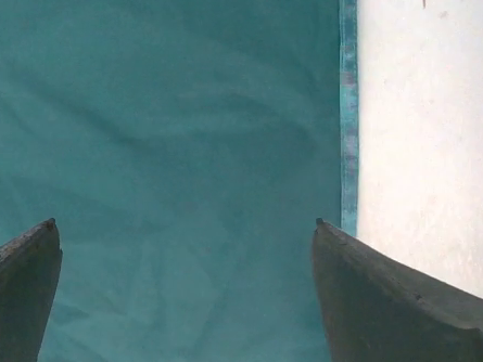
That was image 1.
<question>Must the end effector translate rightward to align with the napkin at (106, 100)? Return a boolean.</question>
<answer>false</answer>
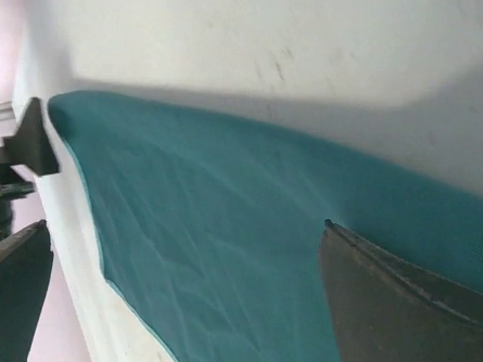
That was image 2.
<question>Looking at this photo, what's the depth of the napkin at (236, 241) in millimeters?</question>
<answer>about 260 millimetres</answer>
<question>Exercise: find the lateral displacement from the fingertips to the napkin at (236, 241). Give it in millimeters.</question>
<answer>27 millimetres right</answer>
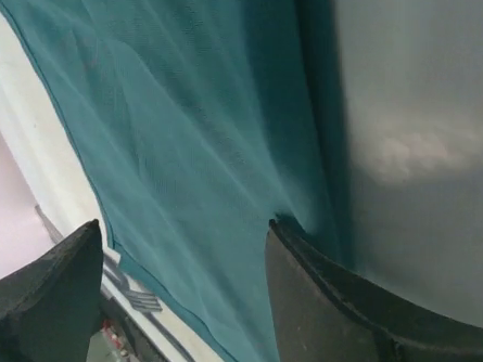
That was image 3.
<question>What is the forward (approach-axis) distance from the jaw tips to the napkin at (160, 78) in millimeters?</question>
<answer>about 47 millimetres</answer>
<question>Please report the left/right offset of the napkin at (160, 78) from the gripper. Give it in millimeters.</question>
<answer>8 millimetres left</answer>
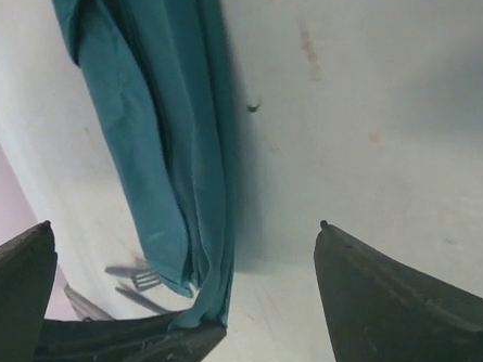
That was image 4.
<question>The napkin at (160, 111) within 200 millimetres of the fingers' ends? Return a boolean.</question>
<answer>true</answer>
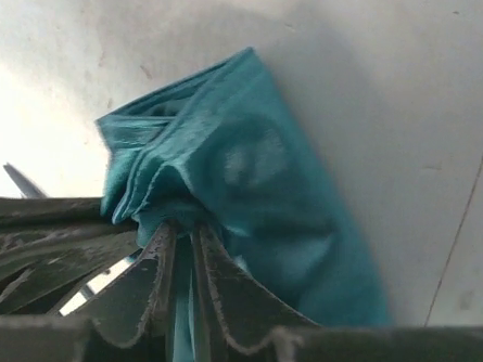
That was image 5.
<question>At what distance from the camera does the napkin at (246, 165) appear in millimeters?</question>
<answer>about 124 millimetres</answer>
